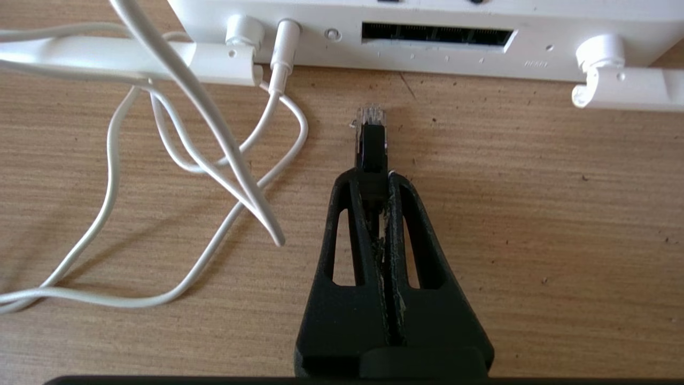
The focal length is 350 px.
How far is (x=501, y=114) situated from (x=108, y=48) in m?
0.168

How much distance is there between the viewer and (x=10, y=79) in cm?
16.9

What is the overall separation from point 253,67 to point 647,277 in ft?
0.567

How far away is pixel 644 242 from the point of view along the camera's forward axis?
5.39 inches

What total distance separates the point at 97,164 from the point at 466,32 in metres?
0.169

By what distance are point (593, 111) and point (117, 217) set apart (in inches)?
8.37

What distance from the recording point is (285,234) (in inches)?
5.53

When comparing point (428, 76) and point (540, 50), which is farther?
point (428, 76)

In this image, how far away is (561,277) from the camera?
0.134 meters

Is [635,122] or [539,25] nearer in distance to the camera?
[539,25]

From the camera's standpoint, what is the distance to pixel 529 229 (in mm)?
139

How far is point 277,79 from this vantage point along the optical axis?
0.132 metres

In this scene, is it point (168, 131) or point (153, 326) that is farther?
point (168, 131)

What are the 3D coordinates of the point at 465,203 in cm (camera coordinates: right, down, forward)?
(4.9, 0.2, 14.3)

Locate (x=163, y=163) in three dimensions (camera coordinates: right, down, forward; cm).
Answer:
(-8.0, -1.5, 15.2)

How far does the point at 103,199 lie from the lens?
14.7cm

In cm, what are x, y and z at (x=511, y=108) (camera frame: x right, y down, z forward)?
(7.5, -4.0, 15.6)

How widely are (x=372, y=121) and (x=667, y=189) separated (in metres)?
0.125

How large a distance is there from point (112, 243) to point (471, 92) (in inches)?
6.64

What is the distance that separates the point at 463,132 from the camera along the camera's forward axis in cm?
15.3

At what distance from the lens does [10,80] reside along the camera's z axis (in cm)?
16.9
